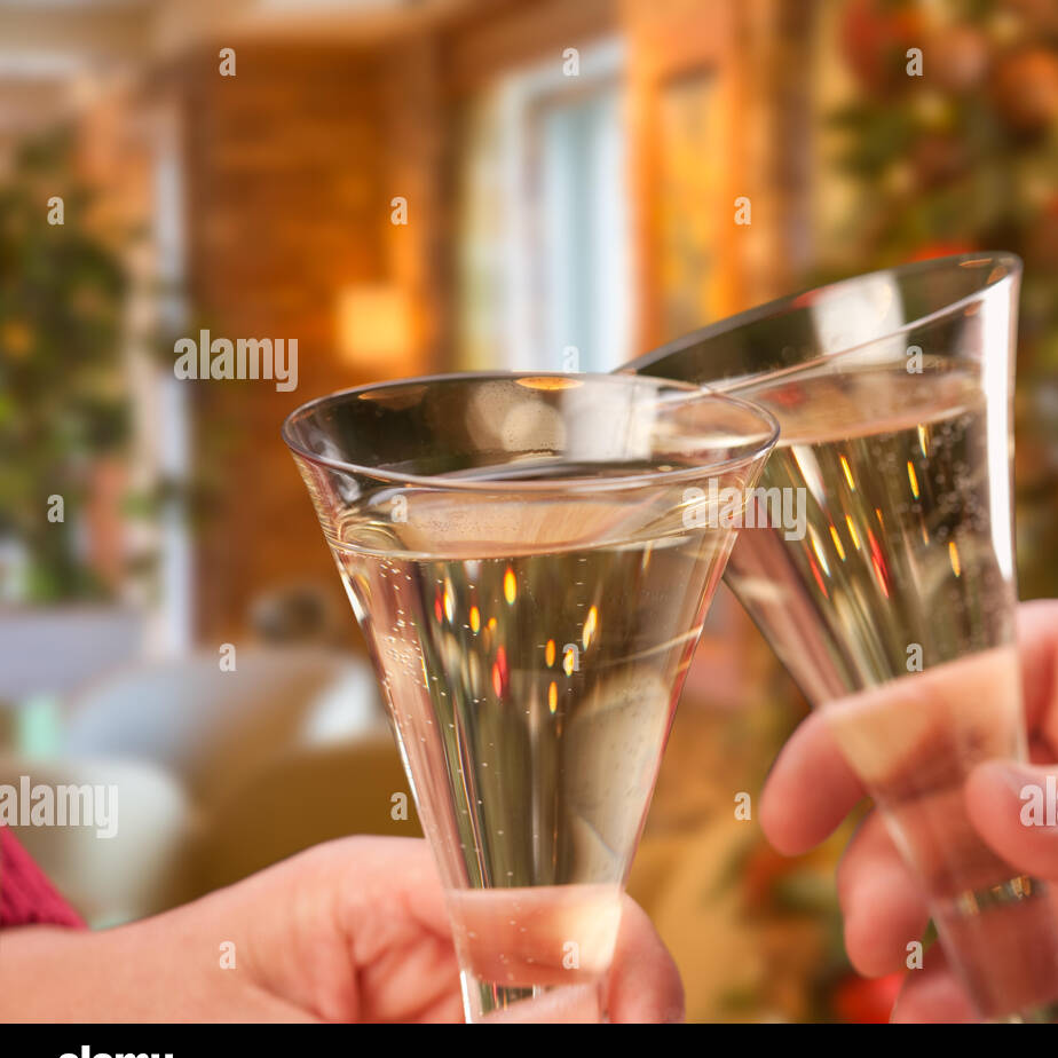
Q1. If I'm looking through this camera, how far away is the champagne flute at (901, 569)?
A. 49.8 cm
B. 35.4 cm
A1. B

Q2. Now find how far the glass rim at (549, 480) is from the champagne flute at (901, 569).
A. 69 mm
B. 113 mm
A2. A

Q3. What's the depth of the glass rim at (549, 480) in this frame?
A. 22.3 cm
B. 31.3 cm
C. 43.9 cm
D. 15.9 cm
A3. B

